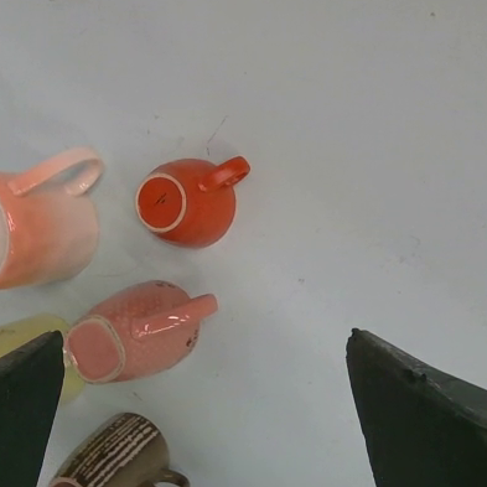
**Suppose the robot is aiming for the handle at column 233, row 170 but is positioned above the pale pink glossy mug at column 141, row 331 by mistake. To fix this, should it move left or right?**
Right.

**Measuring the gap starting at the pale pink glossy mug at column 141, row 331 and ending at the gripper, which direction would the ruler point, from the camera's view, right or left?**
Right.

**Sideways bump of the brown mug at column 117, row 467 with the gripper: leading edge is left or right, camera view?**
Left.

**If something is placed just right of the brown mug at column 117, row 467 in the picture, is it on the side of the brown mug at column 117, row 467 that faces the handle at column 233, row 170?**
Yes.

